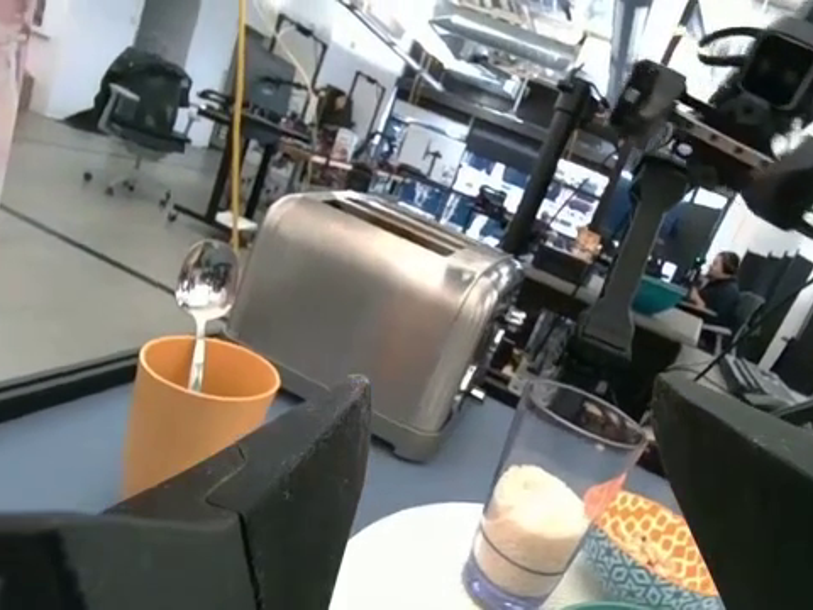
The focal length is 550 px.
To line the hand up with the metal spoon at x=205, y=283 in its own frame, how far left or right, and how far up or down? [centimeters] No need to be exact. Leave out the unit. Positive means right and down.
[-18, 5]
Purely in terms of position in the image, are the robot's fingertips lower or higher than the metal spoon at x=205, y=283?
lower
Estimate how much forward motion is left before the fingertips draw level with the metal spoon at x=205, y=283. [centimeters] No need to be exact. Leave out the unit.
25
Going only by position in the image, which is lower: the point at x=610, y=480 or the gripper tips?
the point at x=610, y=480
